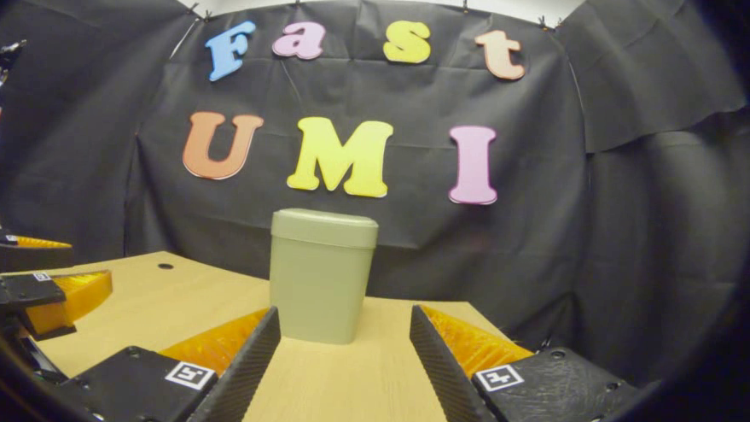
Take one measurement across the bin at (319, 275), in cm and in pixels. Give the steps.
Actual size ≈ 18.5 cm
Edge pixels: (269, 270), (367, 283)
Apparent size = √((367 − 269)² + (283 − 270)²) = 99 px
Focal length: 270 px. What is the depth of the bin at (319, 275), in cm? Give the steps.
Distance = focal length × actual size ÷ apparent size = 270 × 18.5 ÷ 99 = 50.5 cm
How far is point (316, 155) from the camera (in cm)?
92.7
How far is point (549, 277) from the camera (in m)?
0.72
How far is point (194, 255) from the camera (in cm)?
87.1
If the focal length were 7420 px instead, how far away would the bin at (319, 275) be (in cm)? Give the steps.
Distance = focal length × actual size ÷ apparent size = 7420 × 18.5 ÷ 99 = 1386.6 cm
